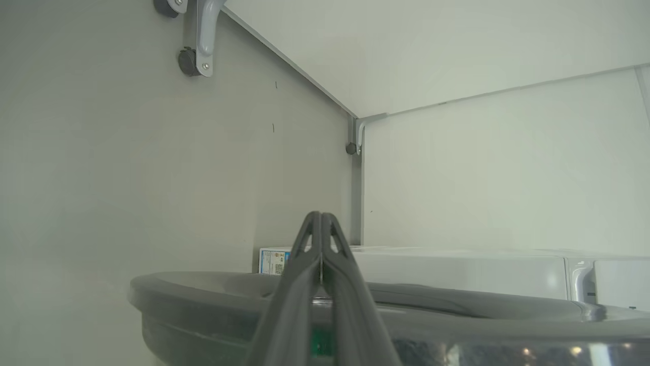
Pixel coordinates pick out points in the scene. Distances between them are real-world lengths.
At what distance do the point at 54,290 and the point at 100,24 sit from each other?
17.50 inches

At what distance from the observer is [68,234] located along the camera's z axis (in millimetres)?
347

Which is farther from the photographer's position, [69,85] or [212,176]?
[212,176]

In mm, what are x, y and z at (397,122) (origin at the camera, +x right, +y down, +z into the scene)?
(318, -322, 1114)

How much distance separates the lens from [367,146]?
1168mm

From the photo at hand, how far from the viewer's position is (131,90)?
44.8 centimetres

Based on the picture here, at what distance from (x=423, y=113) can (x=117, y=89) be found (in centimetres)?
103.0

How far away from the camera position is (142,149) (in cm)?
45.5

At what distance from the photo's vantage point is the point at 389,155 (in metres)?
1.112

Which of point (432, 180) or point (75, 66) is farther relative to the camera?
point (432, 180)

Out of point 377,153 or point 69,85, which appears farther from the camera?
point 377,153

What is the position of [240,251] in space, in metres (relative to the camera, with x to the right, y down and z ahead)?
(-0.219, 0.146, 0.627)

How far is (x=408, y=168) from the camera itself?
1063 mm

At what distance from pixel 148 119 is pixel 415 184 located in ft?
3.029

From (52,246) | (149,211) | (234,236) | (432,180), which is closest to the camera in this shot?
(52,246)

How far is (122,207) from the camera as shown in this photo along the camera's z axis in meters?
0.415

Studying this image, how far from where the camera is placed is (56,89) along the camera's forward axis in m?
0.351

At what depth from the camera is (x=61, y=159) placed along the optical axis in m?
0.351

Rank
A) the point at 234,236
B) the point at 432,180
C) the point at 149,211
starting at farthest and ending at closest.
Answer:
the point at 432,180 > the point at 234,236 > the point at 149,211

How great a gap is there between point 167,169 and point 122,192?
0.093 meters

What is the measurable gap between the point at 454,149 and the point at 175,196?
968mm

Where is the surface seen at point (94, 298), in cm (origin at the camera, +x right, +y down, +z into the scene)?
(-35.8, 16.1, 36.3)

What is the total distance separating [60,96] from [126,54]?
148 mm
